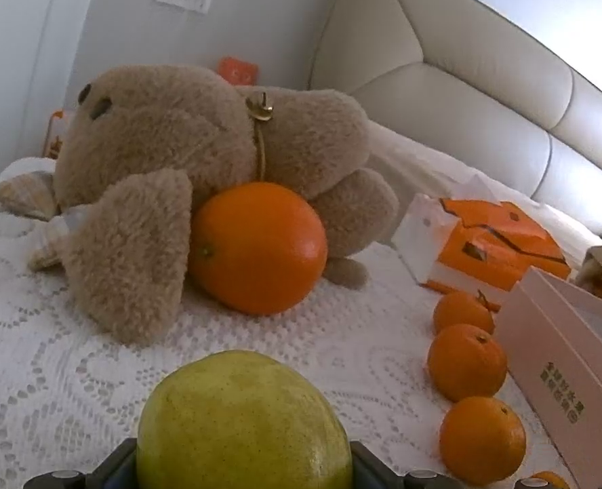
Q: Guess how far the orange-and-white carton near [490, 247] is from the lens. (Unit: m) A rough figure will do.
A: I'd say 0.41 meters.
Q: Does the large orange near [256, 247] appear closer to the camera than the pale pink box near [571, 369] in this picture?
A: yes
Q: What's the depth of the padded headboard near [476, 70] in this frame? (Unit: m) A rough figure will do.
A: Somewhere near 1.58 meters.
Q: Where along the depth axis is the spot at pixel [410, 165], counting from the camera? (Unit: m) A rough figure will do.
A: Looks like 1.06 meters.
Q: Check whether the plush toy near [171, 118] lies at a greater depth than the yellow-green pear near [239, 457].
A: yes
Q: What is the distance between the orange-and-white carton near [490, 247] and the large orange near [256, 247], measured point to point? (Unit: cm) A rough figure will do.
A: Somewhere around 25 centimeters.
